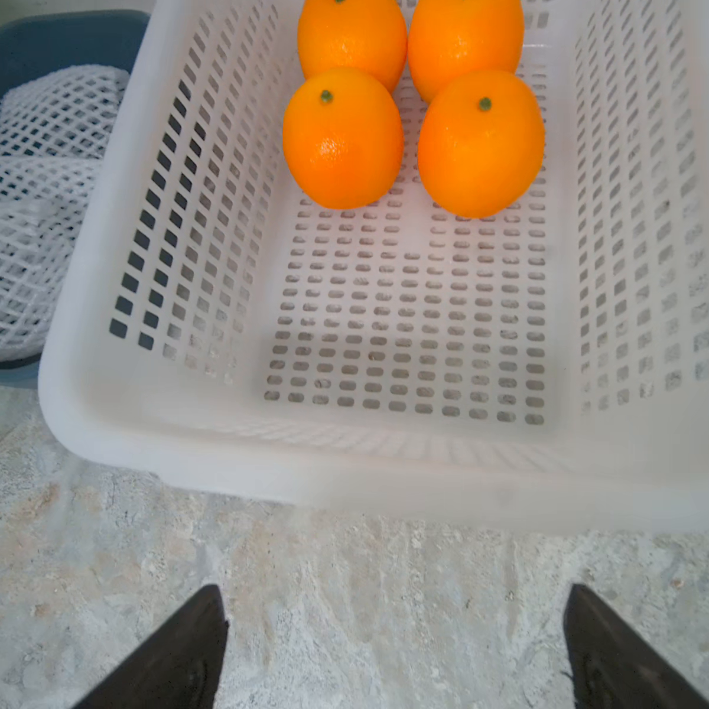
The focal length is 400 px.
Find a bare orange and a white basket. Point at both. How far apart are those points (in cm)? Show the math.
Bare orange: at (341, 116), depth: about 22.9 cm
White basket: at (533, 367), depth: about 24.2 cm
Difference across the image: about 17.8 cm
Depth difference = 24.2 - 22.9 = 1.3 cm
Distance = sqrt(difference across the image^2 + depth difference^2) = sqrt(17.8^2 + 1.3^2) = 17.8 cm
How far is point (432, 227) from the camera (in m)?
0.270
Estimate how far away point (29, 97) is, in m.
0.280
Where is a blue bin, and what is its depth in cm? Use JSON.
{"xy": [37, 45], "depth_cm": 28.7}
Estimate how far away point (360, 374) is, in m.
0.249
